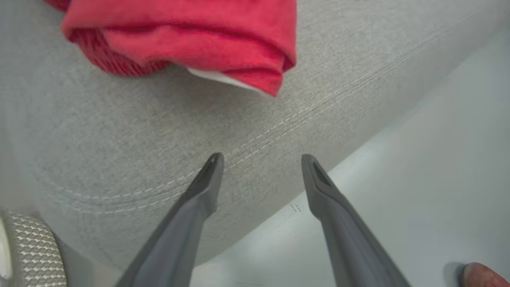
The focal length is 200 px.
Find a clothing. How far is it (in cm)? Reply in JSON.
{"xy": [179, 36], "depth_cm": 7.6}
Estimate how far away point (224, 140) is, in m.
0.13
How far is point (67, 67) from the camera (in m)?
0.13
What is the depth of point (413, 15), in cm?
21.0
